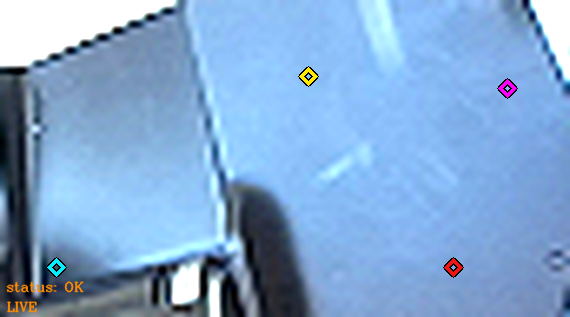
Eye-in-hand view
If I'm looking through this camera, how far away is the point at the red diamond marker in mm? 401 millimeters from the camera.
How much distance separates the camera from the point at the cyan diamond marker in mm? Somewhere near 476 millimeters.
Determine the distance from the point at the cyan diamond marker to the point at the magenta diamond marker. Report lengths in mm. Just about 363 millimeters.
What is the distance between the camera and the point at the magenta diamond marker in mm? It's 428 millimeters away.
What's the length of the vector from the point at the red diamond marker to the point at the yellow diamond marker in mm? The distance is about 166 millimeters.
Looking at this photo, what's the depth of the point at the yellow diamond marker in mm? Maybe 451 millimeters.
